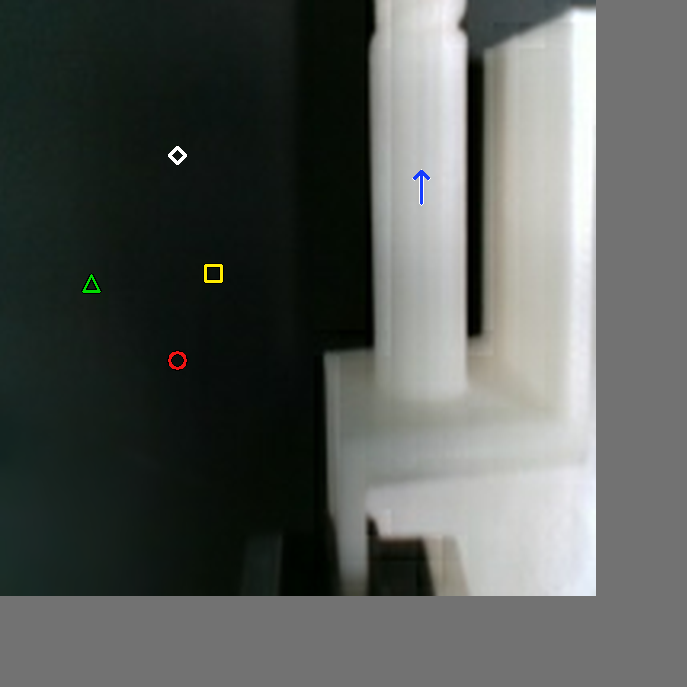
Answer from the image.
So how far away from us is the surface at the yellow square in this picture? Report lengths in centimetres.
9.4 centimetres
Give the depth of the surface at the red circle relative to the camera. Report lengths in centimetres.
9.5 centimetres
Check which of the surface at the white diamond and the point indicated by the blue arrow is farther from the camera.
The surface at the white diamond
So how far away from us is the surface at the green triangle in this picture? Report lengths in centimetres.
9.3 centimetres
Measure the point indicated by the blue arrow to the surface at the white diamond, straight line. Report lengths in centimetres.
4.5 centimetres
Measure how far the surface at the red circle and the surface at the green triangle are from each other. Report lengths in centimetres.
1.7 centimetres
